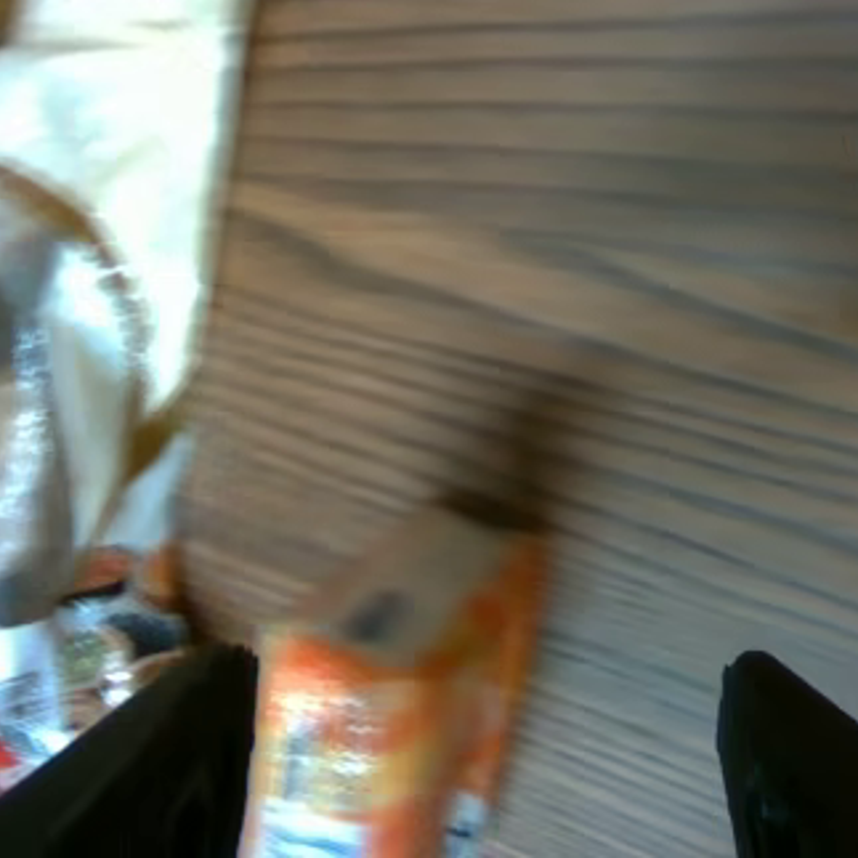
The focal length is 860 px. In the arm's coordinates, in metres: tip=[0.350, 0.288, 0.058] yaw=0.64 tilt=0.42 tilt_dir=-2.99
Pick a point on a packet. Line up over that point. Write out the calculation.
Packet: pixel (397, 660)
Where the gripper would land: (626, 495)
Error right in the image ≈ -0.022 m
Error up in the image ≈ -0.011 m
Image right, in the arm's axes = (cos(yaw), sin(yaw)) = (cos(0.64), sin(0.64)) = (0.802, 0.597)
Image up, in the arm's axes = (-sin(yaw), cos(yaw)) = (-0.597, 0.802)
Move = error right × image right + error up × image up = -0.022 × (0.802, 0.597) + (-0.011) × (-0.597, 0.802) = (-0.011, -0.022) m
Target = tip + move = (0.350, 0.288) + (-0.011, -0.022) = (0.339, 0.266) m
Length of the move = √((-0.011)² + (-0.022)²) = 0.025 m
Lined up already (within 0.02 m)? 0.025 ≥ 0.02, so no
